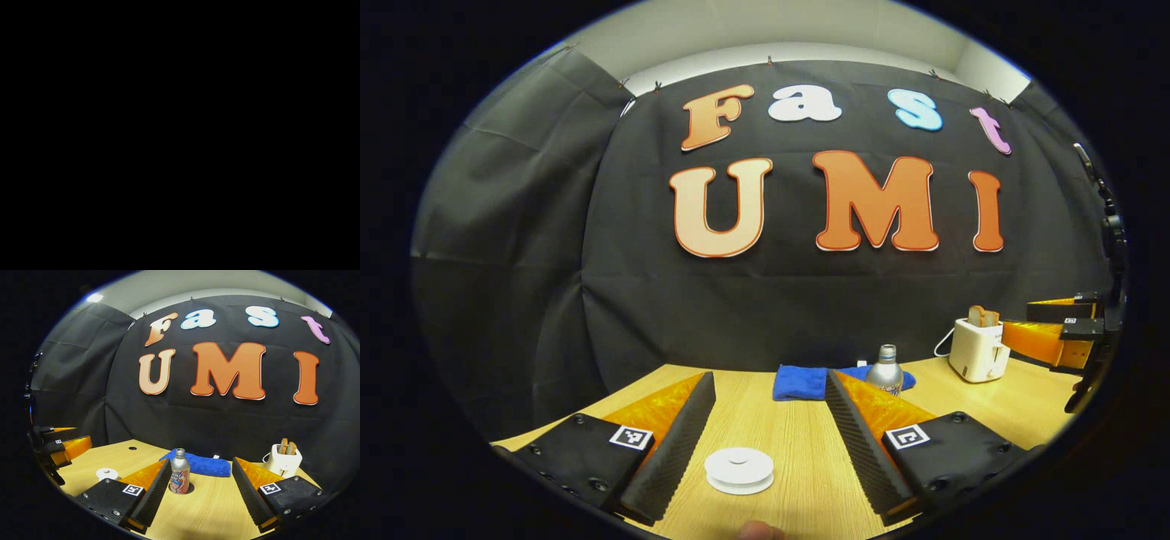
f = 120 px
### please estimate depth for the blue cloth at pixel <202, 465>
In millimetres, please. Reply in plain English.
Maybe 455 mm.

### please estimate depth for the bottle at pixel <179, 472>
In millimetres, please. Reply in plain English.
Maybe 280 mm.

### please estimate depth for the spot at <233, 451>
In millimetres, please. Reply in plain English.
Maybe 508 mm.

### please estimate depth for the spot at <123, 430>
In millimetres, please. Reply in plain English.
Maybe 836 mm.

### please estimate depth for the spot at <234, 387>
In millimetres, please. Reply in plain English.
Maybe 478 mm.

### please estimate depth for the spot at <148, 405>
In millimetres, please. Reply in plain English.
Maybe 735 mm.

